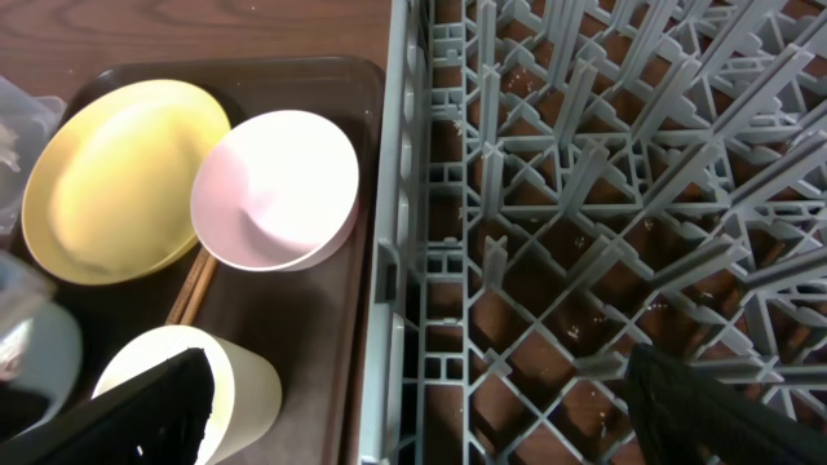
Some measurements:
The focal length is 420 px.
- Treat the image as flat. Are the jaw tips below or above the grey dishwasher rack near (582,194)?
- Below
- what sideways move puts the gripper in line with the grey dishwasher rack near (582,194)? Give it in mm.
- 105 mm right
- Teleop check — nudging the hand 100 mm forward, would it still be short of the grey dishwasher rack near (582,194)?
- Yes
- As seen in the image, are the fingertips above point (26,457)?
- Yes
